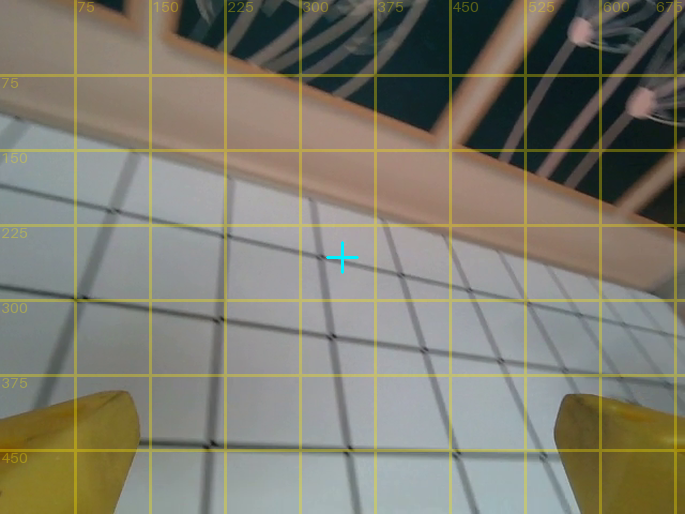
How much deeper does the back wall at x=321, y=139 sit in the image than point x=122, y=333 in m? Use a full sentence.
The front-to-back separation from point x=122, y=333 back to the back wall at x=321, y=139 is 0.210 m.
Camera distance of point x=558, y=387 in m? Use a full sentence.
In this image, the depth of point x=558, y=387 is roughly 0.464 m.
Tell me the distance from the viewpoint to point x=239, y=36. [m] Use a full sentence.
From the lens, point x=239, y=36 is about 0.418 m away.
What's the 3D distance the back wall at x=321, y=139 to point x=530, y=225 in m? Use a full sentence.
A straight line from the back wall at x=321, y=139 to point x=530, y=225 would be 0.363 m long.
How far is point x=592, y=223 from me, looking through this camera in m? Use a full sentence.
The camera sees point x=592, y=223 at a depth of 0.674 m.
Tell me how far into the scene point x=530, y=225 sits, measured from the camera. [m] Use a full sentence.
Point x=530, y=225 appears at a camera distance of 0.657 m.
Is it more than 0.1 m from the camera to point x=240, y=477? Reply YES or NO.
YES.
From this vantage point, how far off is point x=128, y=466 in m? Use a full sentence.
The distance from the camera to point x=128, y=466 comes out to 0.092 m.
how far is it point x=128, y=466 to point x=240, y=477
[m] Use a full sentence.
Point x=240, y=477 lies at a distance from point x=128, y=466 of about 0.197 m.
